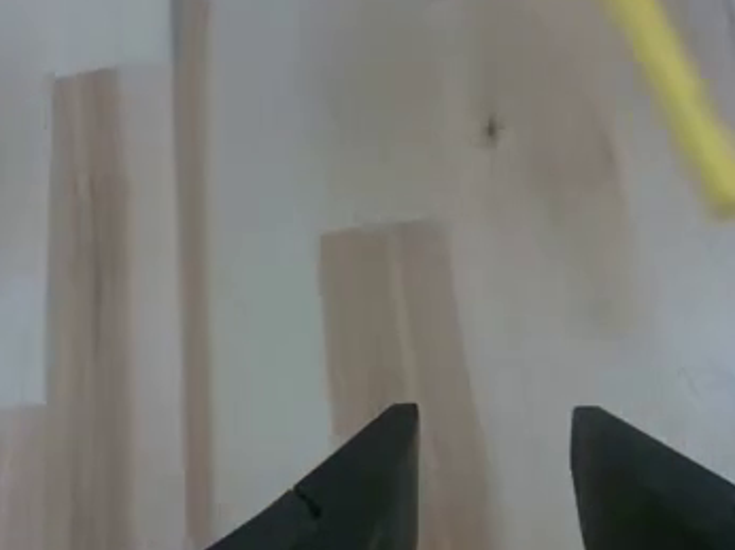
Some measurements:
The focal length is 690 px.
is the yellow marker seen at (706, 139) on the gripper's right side Yep
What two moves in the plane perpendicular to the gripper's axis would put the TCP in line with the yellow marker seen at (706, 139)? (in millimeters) 40 mm right; 41 mm up
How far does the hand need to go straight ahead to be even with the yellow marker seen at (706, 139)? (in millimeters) 36 mm
